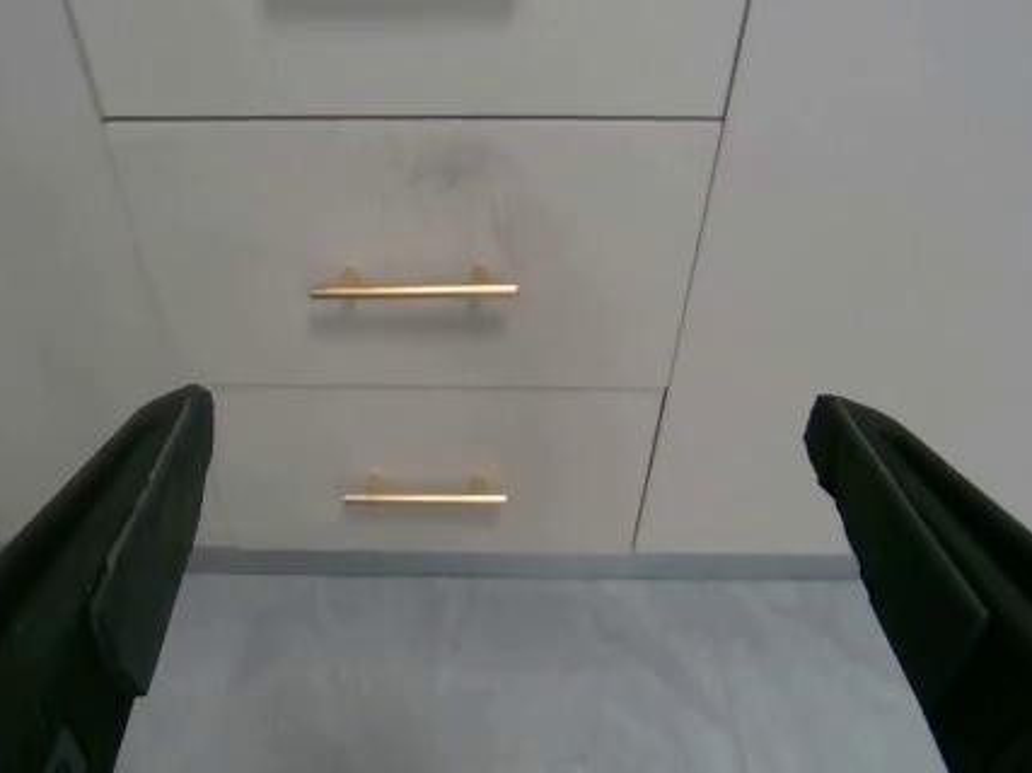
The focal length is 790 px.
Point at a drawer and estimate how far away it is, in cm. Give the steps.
Pixel: (276, 204)
Edge pixels: (143, 253), (692, 253)
Apparent span = 692 − 143 = 549 px
Physical span ≈ 39.9 cm
Depth = focal length × physical span / apparent span = 790 × 39.9 / 549 = 57.4 cm
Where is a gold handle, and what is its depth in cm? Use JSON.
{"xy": [486, 288], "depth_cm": 57.7}
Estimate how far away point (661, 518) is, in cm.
78.9
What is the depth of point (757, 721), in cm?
72.7
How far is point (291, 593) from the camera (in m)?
0.810
